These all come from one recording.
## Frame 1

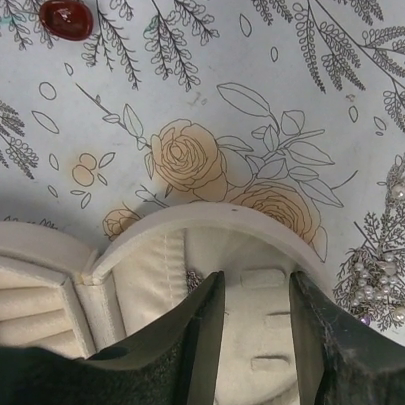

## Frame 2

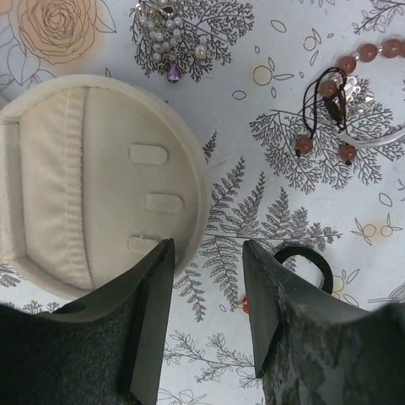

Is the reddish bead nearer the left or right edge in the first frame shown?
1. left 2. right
1
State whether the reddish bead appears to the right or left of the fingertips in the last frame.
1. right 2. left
1
